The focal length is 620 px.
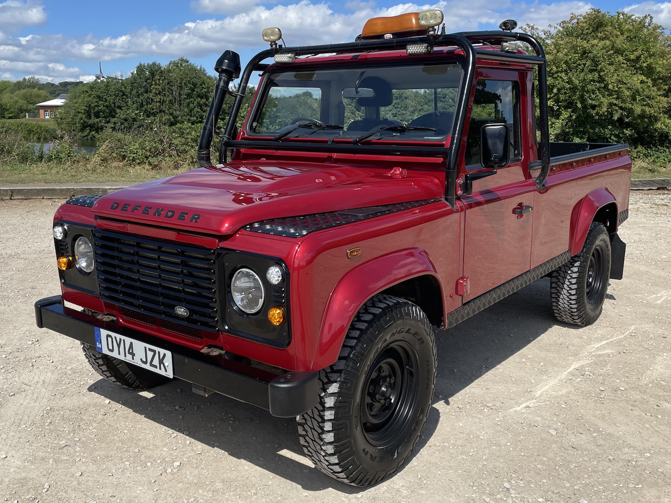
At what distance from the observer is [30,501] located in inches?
115

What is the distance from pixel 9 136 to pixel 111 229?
13.3 m

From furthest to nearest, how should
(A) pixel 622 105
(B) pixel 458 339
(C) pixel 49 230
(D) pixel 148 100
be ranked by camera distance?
1. (D) pixel 148 100
2. (A) pixel 622 105
3. (C) pixel 49 230
4. (B) pixel 458 339

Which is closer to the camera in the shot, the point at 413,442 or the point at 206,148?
the point at 413,442

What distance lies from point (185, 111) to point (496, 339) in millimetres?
43372

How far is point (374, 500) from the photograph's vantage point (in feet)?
9.84

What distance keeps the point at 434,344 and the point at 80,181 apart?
422 inches

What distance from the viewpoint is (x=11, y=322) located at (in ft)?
17.1

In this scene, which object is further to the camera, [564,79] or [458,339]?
[564,79]

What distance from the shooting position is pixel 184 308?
9.25 feet

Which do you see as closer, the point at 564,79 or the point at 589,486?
the point at 589,486

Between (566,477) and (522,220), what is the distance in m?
1.68

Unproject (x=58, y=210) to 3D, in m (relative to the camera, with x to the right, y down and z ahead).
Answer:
(-1.56, -0.23, 3.49)

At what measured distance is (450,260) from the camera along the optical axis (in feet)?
11.4

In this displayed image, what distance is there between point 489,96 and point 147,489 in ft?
9.84

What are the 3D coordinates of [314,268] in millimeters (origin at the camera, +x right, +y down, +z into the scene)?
(-87, 68, 2527)

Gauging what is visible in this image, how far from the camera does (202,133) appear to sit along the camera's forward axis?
4.43m

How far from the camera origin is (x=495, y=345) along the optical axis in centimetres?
502

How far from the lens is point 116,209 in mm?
3029

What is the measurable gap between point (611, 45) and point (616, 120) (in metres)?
1.99

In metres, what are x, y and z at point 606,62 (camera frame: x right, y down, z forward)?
(6.79, -4.73, 15.44)

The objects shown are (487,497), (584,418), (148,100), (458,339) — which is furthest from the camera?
(148,100)

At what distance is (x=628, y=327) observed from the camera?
5430 millimetres
